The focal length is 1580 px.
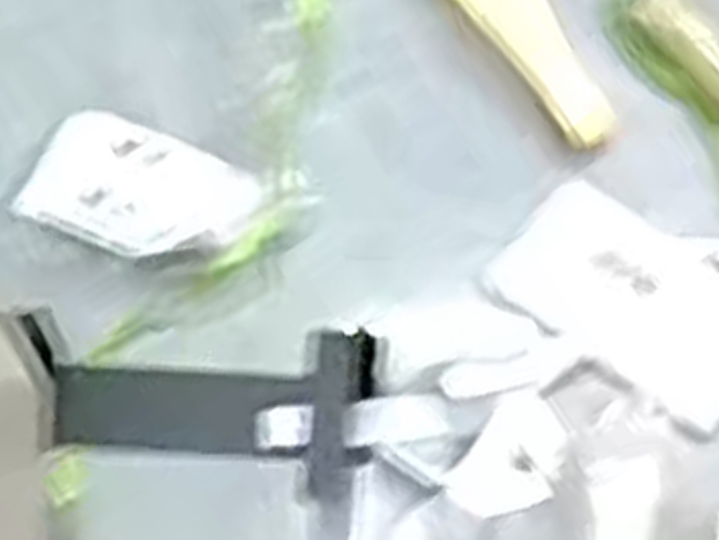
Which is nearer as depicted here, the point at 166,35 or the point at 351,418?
the point at 351,418

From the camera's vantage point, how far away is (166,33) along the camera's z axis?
0.862 meters

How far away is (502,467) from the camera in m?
0.743

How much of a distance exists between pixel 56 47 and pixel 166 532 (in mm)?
284

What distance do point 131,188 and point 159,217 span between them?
0.097 feet

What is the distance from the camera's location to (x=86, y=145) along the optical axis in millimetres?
828

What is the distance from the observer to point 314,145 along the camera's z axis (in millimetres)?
831

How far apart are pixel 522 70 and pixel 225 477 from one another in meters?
0.259

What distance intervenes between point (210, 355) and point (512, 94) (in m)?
0.215

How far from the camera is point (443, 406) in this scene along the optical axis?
0.739 metres

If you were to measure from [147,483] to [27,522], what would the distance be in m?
0.098

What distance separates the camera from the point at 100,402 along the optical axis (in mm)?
762

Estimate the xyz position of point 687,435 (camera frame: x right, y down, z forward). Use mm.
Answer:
(157, 79, 755)

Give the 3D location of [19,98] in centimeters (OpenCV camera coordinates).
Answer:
(-18.4, -9.3, 85.9)

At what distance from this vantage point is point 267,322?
788 mm

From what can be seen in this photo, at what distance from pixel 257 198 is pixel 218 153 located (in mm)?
62

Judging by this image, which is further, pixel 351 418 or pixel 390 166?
pixel 390 166

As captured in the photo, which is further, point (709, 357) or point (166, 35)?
point (166, 35)

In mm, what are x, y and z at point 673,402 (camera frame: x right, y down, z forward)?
(152, 64, 763)

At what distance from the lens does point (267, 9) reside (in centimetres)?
85.9

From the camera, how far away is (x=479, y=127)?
83.6cm
